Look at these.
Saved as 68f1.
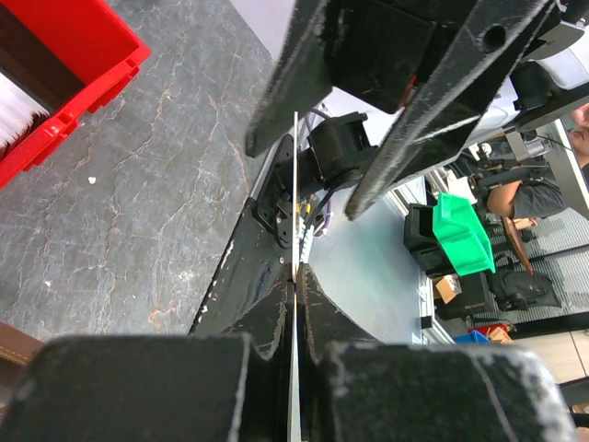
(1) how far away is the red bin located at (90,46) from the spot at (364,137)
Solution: 308 millimetres
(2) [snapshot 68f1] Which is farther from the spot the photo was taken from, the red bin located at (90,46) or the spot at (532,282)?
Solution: the spot at (532,282)
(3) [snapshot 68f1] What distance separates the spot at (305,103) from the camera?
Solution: 173 millimetres
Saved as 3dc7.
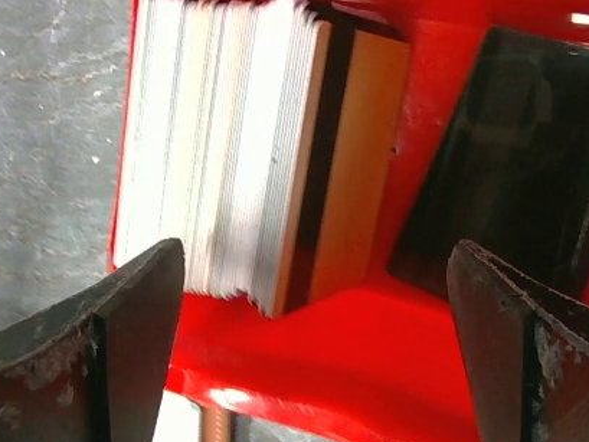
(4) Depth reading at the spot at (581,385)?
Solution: 75 millimetres
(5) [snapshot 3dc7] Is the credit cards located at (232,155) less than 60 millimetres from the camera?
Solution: no
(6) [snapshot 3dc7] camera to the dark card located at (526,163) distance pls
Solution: 174 millimetres
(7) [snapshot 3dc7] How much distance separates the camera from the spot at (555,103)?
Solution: 167 millimetres
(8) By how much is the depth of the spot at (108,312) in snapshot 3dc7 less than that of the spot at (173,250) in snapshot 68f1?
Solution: 261 millimetres
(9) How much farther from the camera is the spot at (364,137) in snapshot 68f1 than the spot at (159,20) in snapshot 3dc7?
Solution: 305 millimetres
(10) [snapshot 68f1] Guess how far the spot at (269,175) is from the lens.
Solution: 523 millimetres
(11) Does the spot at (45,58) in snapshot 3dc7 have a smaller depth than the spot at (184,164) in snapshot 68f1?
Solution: yes
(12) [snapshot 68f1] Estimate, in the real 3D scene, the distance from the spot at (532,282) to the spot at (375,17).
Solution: 3906 millimetres
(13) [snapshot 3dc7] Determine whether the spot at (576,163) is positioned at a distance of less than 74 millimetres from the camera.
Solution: no
